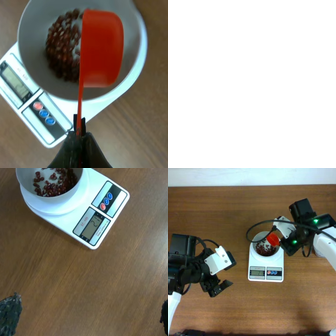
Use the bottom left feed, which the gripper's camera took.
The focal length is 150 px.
[request] Shift needed to aim at the scale at 108,213, excluding any forward motion?
[reply] Right 3.2 cm / up 0.2 cm.
[request] What's the along-axis gap between the gripper tips and the scale at 108,213?
[reply] Approx. 26.0 cm.
